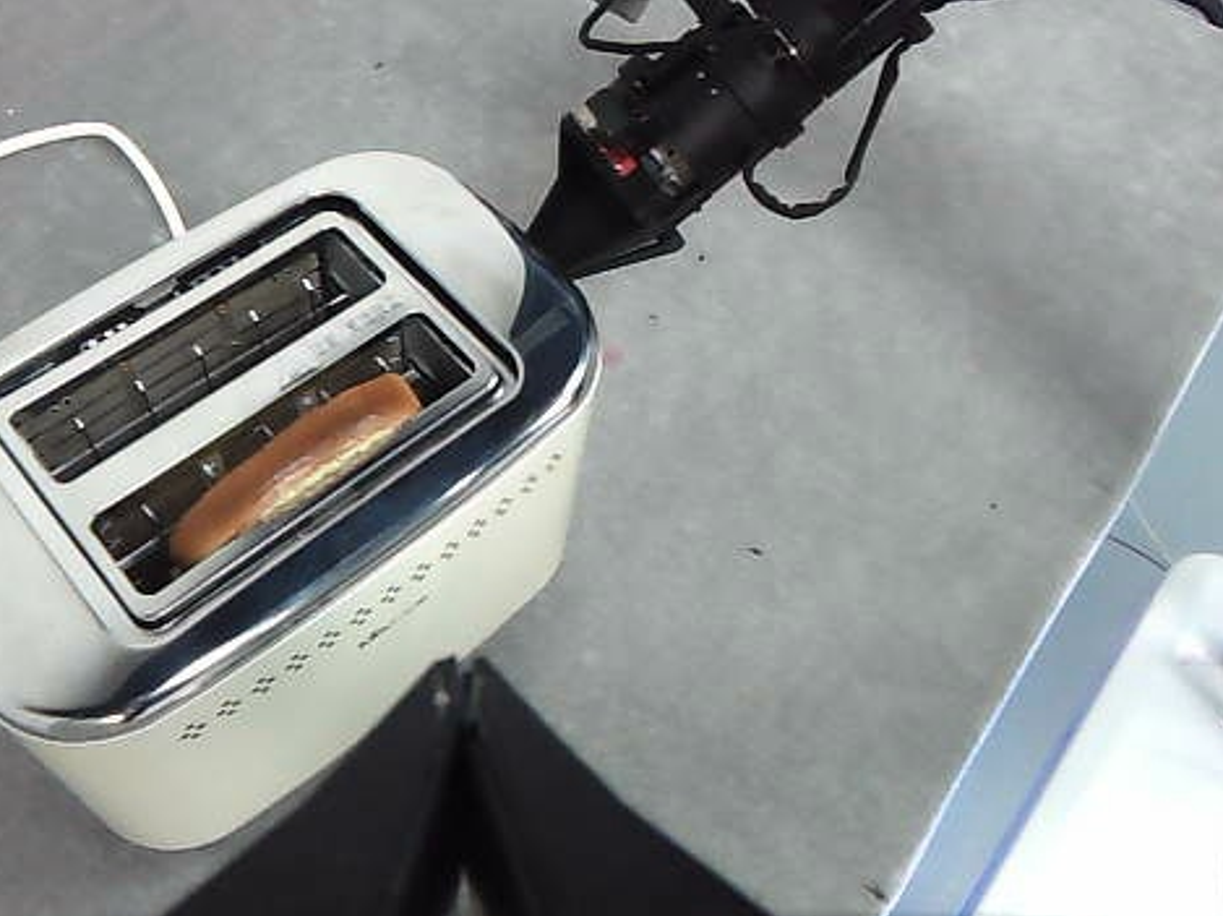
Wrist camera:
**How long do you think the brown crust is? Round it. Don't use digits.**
Ten centimetres

